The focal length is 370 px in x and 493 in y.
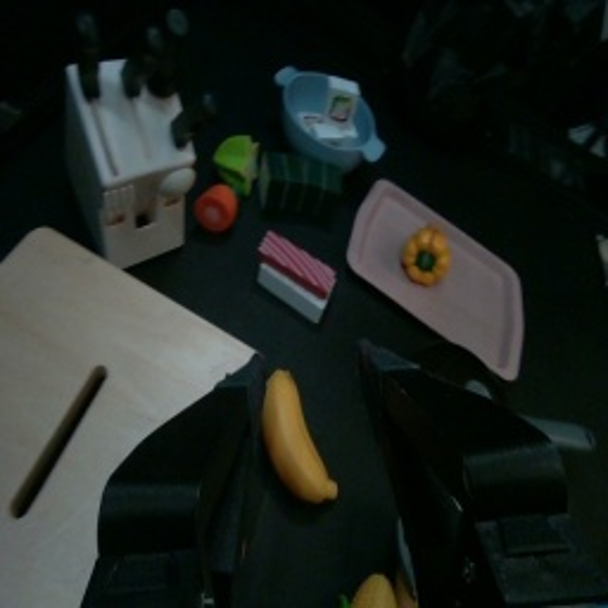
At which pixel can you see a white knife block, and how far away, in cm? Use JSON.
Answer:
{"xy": [131, 162], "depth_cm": 26.7}

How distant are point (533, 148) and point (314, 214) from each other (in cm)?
45.4

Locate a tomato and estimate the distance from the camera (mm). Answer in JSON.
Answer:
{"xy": [217, 207], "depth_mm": 377}

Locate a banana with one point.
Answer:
(298,440)

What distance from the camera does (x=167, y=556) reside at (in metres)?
0.069

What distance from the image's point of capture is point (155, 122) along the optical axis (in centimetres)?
27.8

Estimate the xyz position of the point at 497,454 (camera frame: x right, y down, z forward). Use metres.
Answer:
(0.038, 0.022, 0.073)

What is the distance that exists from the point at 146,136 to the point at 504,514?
0.934 feet

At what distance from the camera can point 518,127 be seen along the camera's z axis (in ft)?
2.117

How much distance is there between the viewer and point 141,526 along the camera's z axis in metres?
0.069

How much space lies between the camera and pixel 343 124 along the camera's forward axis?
502 mm

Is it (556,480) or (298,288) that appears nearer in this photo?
(556,480)

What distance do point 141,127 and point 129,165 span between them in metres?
0.024

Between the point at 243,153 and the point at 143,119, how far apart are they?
0.152 metres

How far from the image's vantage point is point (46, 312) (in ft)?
0.617

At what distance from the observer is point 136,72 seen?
256mm

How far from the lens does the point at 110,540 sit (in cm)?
6.8

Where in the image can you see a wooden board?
[108,357]

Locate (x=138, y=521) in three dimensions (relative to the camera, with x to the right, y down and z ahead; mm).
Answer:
(-31, 30, 69)

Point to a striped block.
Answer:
(298, 267)
